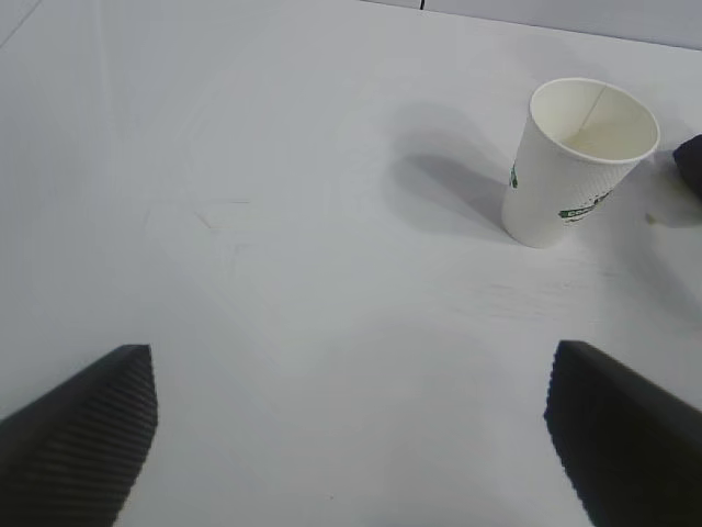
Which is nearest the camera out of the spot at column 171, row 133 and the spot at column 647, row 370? Comparing the spot at column 171, row 133 and the spot at column 647, row 370, the smaller distance from the camera belongs to the spot at column 647, row 370.
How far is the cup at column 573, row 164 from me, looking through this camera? The camera is separated from the cup at column 573, row 164 by 38.2 centimeters.
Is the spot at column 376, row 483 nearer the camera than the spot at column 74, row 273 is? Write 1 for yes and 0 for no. 1
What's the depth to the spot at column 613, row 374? Seen from the camera, the spot at column 613, row 374 lies at a depth of 10.3 centimeters.
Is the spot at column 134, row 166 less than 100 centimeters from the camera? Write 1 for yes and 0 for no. 1
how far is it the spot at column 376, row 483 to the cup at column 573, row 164 Going straight from the spot at column 376, row 483 to the cup at column 573, row 164 covers 24.3 centimeters.
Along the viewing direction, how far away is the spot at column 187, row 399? From the lens, the spot at column 187, row 399 is about 37.1 centimeters away.
